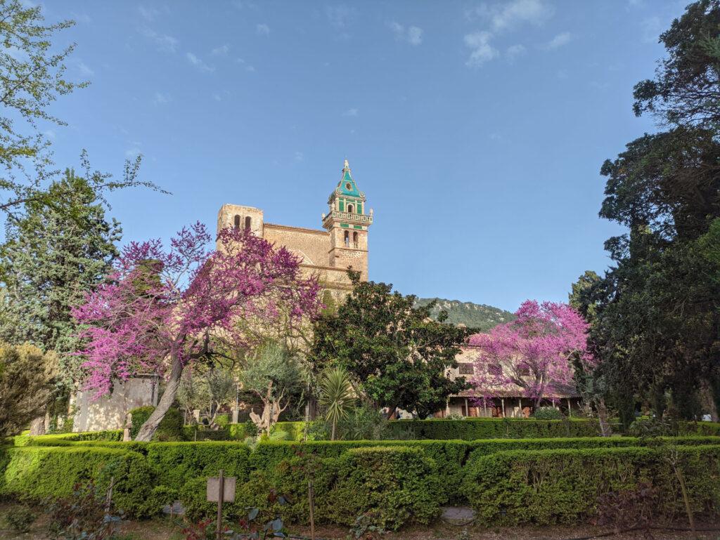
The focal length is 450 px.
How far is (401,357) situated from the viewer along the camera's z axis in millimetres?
16406

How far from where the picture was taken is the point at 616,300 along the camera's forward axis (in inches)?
724

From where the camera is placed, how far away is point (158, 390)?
23219 mm

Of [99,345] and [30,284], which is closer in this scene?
[99,345]

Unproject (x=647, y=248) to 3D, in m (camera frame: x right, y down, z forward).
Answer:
(10.50, -0.77, 16.44)

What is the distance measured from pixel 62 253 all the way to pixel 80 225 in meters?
12.6

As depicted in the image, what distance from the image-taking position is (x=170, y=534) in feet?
25.3

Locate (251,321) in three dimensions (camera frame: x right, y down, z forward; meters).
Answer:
(-6.89, 3.25, 28.58)

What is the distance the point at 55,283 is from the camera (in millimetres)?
20844

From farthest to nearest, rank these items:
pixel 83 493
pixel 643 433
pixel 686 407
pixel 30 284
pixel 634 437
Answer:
1. pixel 686 407
2. pixel 30 284
3. pixel 634 437
4. pixel 643 433
5. pixel 83 493

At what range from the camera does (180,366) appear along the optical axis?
12688 mm

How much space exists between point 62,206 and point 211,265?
4.26m

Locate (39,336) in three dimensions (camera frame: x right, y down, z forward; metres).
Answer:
(-14.07, 2.93, 19.80)

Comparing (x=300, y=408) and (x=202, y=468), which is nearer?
(x=202, y=468)

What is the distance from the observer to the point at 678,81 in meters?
15.4

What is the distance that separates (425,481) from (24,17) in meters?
12.0

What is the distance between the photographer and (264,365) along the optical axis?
84.4 feet

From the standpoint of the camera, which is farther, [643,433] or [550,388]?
[550,388]

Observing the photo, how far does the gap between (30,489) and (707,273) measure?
1744cm

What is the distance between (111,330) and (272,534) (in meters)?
12.9

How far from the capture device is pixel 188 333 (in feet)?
42.2

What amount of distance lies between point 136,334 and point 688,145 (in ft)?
57.7

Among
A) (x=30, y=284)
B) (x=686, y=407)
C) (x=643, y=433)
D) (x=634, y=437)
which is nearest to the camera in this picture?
(x=643, y=433)
